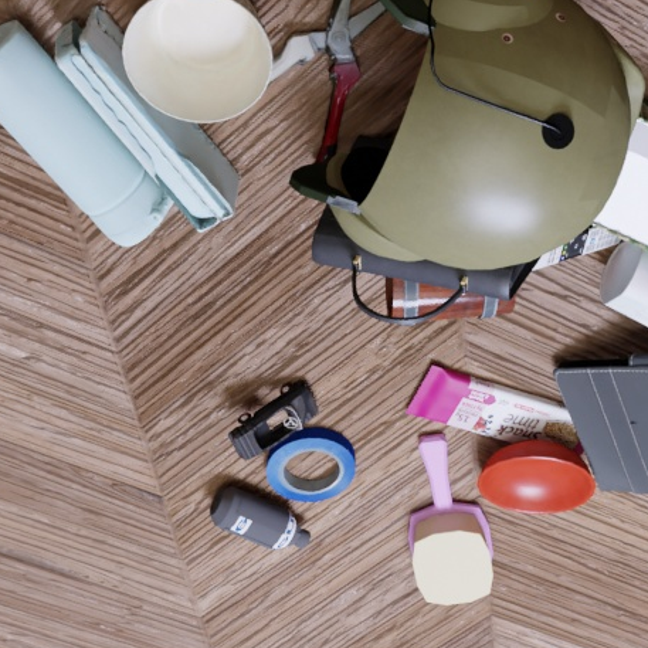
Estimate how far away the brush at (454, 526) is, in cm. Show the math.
Edge pixels: (435, 432), (459, 604)
Actual size across the line of sight ~ 18.7 cm
Size in pixels = sqrt((459 - 435)**2 + (604 - 432)**2) = 174 px
Focal length ~ 1300 px
Depth = focal length * actual size / size in pixels = 1300 * 18.7 / 174 = 139.7 cm
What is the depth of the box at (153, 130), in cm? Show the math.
Edge pixels: (70, 23), (229, 217)
Actual size across the line of sight ~ 20.6 cm
Size in pixels = sqrt((229 - 70)**2 + (217 - 23)**2) = 251 px
Depth = focal length * actual size / size in pixels = 1300 * 20.6 / 251 = 106.7 cm
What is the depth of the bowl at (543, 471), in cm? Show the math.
Edge pixels: (477, 479), (596, 484)
Actual size across the line of sight ~ 12.3 cm
Size in pixels = sqrt((596 - 477)**2 + (484 - 479)**2) = 119 px
Depth = focal length * actual size / size in pixels = 1300 * 12.3 / 119 = 134.4 cm
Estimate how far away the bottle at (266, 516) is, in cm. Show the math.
Edge pixels: (212, 500), (310, 538)
Actual size across the line of sight ~ 11.1 cm
Size in pixels = sqrt((310 - 212)**2 + (538 - 500)**2) = 105 px
Depth = focal length * actual size / size in pixels = 1300 * 11.1 / 105 = 137.4 cm
